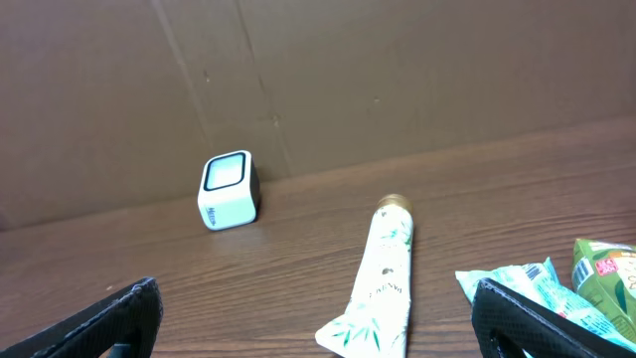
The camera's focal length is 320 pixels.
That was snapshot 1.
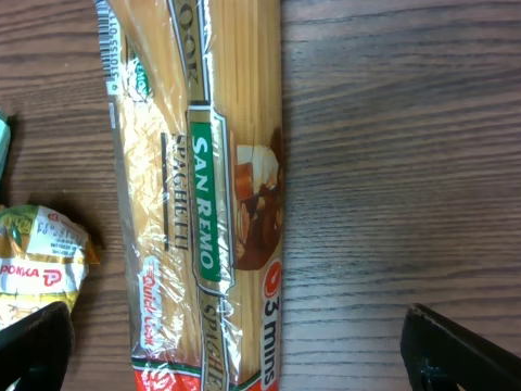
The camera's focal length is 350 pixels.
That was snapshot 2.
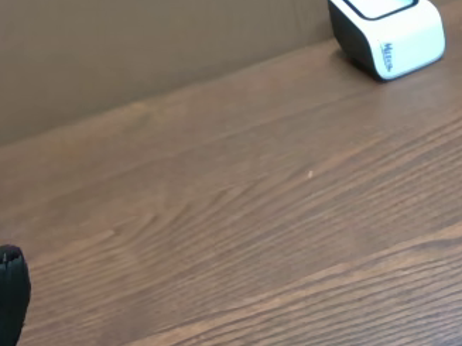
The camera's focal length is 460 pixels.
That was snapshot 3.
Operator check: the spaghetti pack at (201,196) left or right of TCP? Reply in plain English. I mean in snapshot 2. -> Left, as far as I can tell.
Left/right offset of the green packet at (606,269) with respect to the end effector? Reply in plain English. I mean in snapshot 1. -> 21.8 cm to the right.
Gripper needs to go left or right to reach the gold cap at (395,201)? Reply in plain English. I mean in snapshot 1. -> I'm going with right.
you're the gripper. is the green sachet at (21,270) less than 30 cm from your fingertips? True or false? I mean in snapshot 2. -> true
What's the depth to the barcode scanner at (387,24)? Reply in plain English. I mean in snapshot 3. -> It's about 48.4 cm away.
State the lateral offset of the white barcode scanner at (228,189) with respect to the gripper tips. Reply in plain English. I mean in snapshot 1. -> Roughly 14.2 cm to the left.
